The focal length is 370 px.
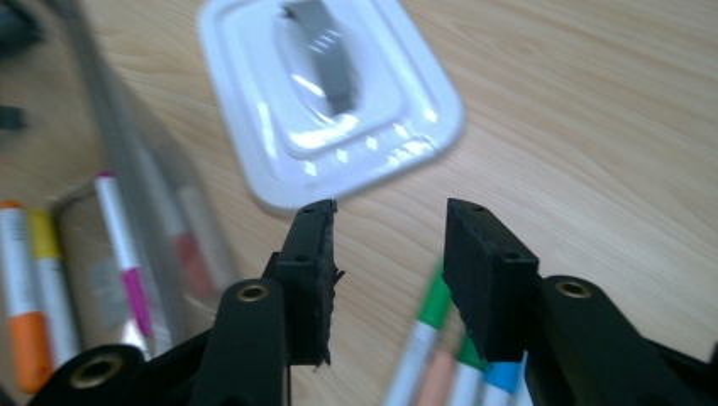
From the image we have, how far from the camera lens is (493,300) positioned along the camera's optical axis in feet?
0.241

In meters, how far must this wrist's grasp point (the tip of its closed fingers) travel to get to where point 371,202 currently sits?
0.150

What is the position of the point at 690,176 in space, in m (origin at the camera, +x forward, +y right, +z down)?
(0.243, 0.221, -0.017)

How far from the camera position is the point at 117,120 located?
151 mm

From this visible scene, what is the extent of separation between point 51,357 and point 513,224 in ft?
0.990

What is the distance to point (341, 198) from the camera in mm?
262

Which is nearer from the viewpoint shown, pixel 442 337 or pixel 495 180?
pixel 442 337

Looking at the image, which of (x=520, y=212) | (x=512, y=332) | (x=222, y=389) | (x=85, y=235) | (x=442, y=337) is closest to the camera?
(x=222, y=389)

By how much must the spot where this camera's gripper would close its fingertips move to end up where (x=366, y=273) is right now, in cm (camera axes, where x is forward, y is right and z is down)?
(13.2, -0.3, 4.0)

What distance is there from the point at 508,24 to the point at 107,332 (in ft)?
1.258

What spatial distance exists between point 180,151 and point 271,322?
0.894 feet

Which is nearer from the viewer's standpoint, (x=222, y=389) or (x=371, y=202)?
(x=222, y=389)

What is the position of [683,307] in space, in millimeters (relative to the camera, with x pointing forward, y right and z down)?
(216, 192, 62)

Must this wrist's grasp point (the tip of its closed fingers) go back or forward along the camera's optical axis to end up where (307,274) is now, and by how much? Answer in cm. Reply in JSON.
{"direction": "back", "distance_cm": 3.9}

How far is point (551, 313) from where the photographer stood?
64mm

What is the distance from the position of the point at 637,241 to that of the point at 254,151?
10.49 inches

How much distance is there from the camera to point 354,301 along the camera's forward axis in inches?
9.38

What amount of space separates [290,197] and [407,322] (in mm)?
115

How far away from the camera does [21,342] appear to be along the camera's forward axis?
8.59 inches

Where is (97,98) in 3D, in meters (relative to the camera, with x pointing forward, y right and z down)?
(0.156, -0.111, -0.044)

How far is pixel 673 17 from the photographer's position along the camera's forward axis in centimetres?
28.9

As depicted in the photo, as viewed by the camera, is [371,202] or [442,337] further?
[371,202]

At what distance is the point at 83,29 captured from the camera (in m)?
0.175

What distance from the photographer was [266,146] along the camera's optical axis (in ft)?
0.911

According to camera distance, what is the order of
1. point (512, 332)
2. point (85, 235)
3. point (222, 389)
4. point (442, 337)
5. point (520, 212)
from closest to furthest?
1. point (222, 389)
2. point (512, 332)
3. point (442, 337)
4. point (520, 212)
5. point (85, 235)

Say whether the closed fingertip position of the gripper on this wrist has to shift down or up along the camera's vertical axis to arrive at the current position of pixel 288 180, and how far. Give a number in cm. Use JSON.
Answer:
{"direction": "up", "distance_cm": 2.3}

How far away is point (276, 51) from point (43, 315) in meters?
0.250
